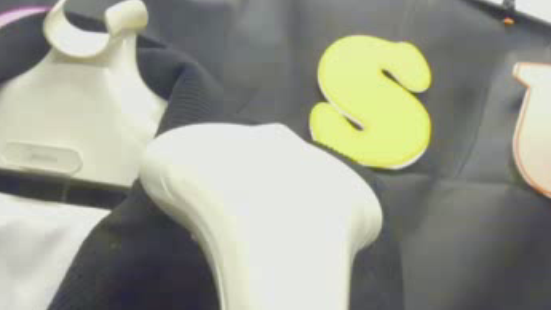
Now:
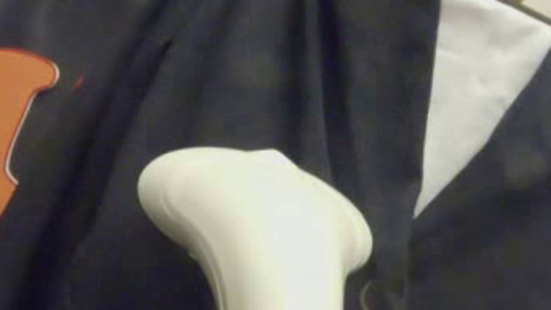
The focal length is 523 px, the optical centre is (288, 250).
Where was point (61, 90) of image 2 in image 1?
out of view
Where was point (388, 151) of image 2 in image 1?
out of view
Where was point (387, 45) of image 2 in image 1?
out of view
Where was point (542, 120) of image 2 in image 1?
out of view
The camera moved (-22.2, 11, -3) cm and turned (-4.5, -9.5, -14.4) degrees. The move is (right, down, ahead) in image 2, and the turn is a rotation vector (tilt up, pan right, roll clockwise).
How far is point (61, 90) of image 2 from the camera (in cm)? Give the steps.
Match in image 1: out of view, so can't triangulate
Depth by eye ≈ 73.7 cm
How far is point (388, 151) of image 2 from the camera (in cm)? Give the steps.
Match in image 1: out of view, so can't triangulate
Depth by eye ≈ 26.0 cm
